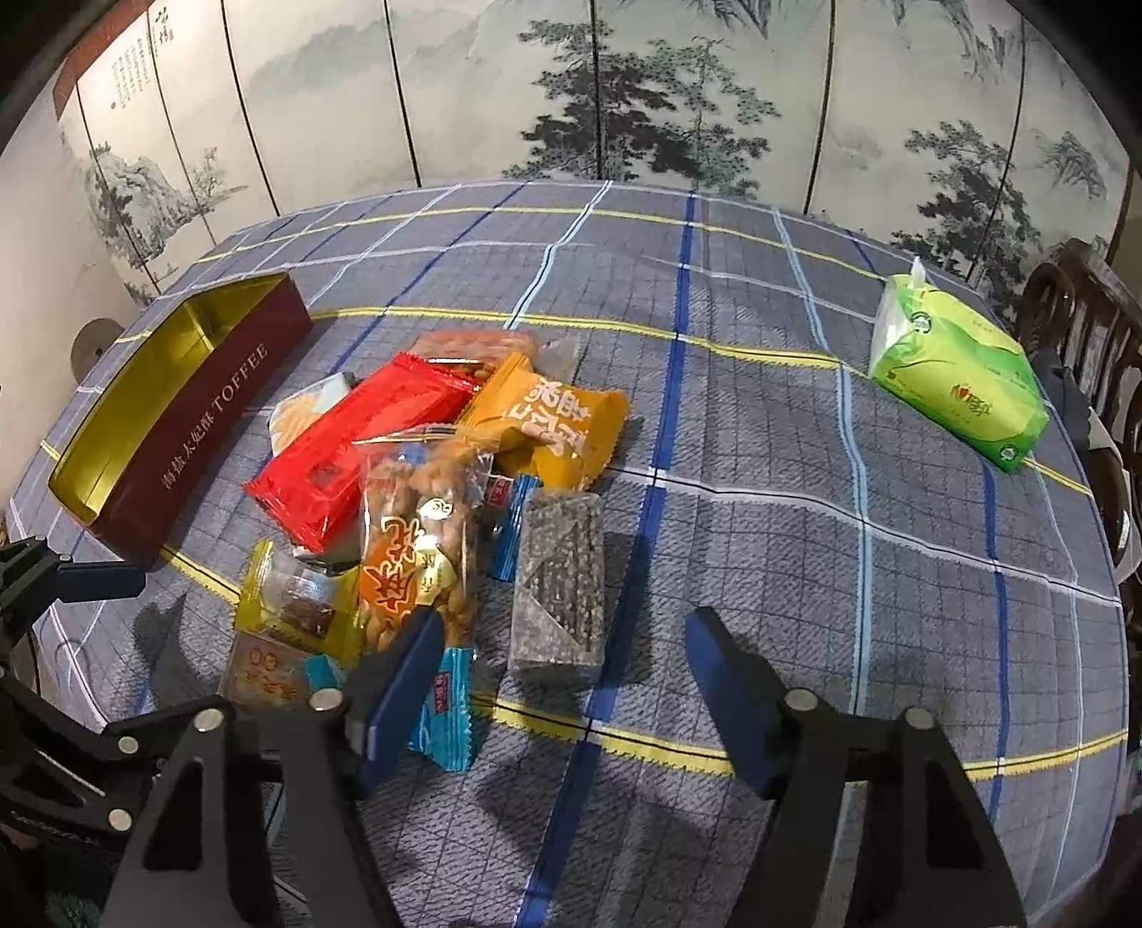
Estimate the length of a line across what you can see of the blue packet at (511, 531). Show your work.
True size ≈ 4.3 cm
Edges: (497, 579), (528, 475)
Apparent size = sqrt((528 - 497)^2 + (579 - 475)^2) = 109 px
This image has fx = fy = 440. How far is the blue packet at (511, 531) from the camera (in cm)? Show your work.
Distance = focal length * true size / apparent size = 440 * 4.3 / 109 = 17.4 cm
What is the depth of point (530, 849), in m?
0.11
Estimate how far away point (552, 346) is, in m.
0.24
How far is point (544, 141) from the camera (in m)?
0.75
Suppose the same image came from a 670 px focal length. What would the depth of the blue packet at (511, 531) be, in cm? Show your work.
Distance = focal length * true size / apparent size = 670 * 4.3 / 109 = 26.4 cm
